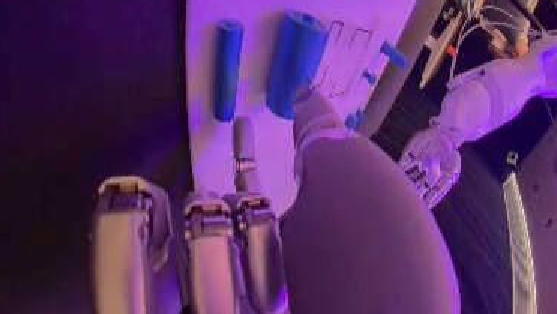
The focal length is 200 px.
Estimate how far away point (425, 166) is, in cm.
33.3
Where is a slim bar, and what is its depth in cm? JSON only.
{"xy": [228, 68], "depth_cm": 10.8}
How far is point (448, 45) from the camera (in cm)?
123.2
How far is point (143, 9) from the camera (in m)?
0.066
